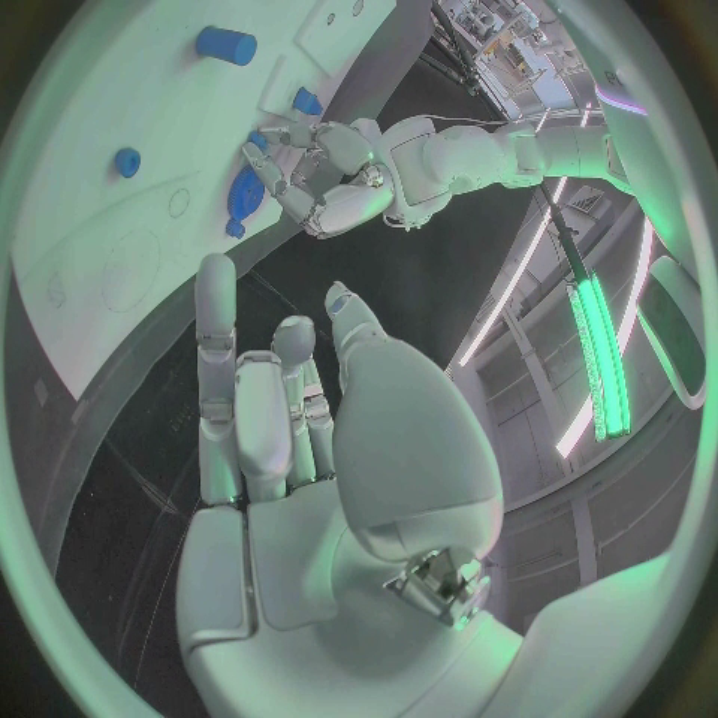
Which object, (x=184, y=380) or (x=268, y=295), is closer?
(x=184, y=380)

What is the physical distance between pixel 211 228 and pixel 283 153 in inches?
5.52

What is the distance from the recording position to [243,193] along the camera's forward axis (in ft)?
0.62

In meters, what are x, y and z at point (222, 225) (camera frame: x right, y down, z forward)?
(-0.169, -0.138, 0.209)

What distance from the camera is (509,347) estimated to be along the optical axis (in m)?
2.29

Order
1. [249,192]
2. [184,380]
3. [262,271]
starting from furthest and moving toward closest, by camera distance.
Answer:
[262,271], [184,380], [249,192]

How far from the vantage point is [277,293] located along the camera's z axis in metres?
0.95

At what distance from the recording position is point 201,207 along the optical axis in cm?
15.6

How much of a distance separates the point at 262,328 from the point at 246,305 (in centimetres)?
11.3

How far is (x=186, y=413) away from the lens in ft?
1.84

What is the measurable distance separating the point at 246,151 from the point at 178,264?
0.409 ft

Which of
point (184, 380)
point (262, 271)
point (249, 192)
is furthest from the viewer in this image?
point (262, 271)

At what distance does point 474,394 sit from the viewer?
232.2cm

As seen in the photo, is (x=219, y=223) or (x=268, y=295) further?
(x=268, y=295)

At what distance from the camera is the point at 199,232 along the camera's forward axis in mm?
177

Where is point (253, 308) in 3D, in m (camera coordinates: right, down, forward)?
(-0.439, -0.175, 0.830)

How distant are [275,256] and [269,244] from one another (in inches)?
19.49

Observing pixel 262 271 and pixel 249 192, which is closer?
pixel 249 192

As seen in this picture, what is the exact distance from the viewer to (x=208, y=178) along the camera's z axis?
14.2 centimetres

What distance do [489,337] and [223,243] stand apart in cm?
321.2

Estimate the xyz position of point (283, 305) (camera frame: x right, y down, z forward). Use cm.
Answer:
(-33.5, -20.3, 94.4)

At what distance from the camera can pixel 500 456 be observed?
197.6cm

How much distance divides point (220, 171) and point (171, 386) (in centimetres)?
67.7
